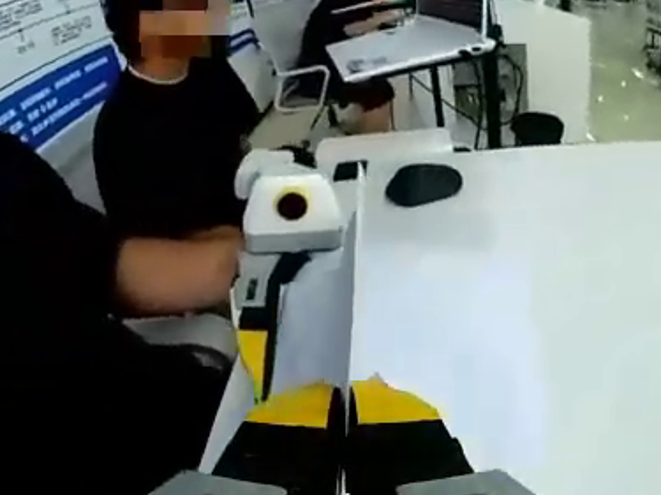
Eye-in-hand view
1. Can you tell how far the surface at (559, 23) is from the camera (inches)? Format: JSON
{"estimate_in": 52.5}
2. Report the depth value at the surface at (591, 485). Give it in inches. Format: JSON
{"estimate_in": 6.7}
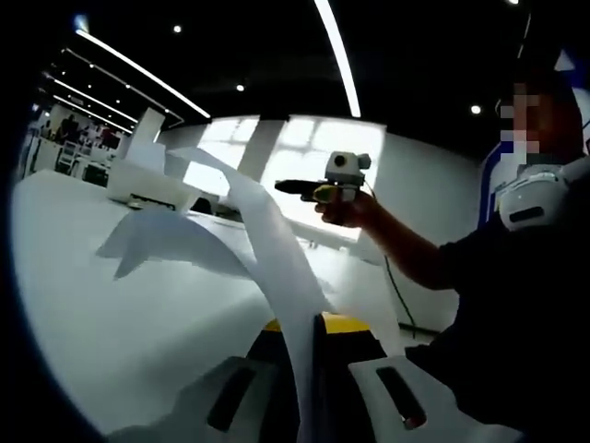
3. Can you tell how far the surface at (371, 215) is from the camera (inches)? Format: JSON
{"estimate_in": 15.7}
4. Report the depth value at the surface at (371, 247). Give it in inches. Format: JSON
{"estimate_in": 91.2}
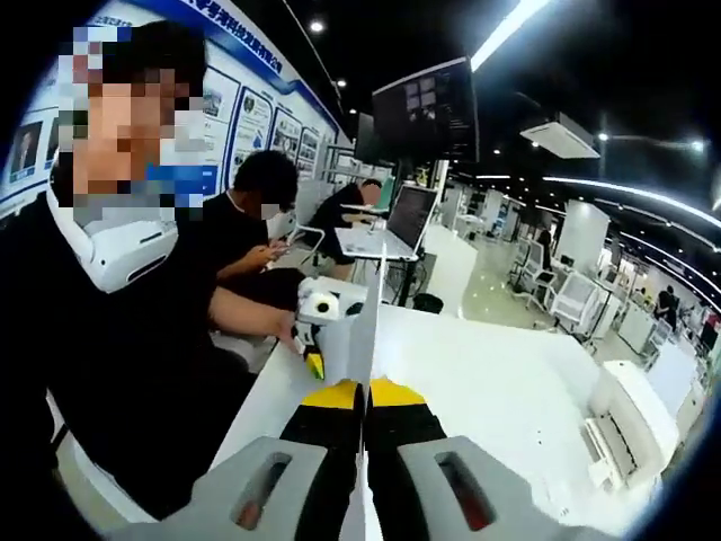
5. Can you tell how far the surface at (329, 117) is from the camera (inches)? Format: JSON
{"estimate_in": 162.4}
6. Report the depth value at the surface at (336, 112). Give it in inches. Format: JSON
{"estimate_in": 163.3}
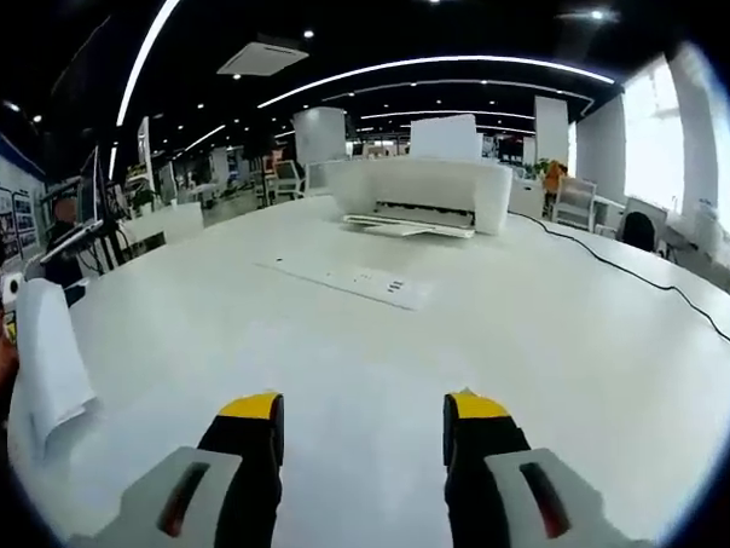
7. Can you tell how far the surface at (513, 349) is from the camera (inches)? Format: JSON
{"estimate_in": 7.4}
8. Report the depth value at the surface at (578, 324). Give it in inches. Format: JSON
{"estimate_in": 7.9}
